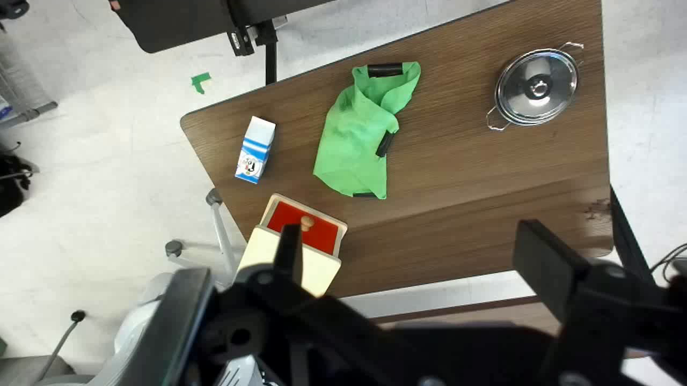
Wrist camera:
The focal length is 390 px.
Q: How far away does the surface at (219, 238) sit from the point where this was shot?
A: The range from the camera to the surface at (219, 238) is 156 centimeters.
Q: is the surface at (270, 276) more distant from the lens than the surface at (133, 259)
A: No
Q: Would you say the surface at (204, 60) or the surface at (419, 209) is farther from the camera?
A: Of the surface at (204, 60) and the surface at (419, 209), the camera is farther from the surface at (204, 60).
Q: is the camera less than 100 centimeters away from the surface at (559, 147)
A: Yes
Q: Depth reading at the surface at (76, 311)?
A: Measured from the camera, the surface at (76, 311) is 210 centimeters away.
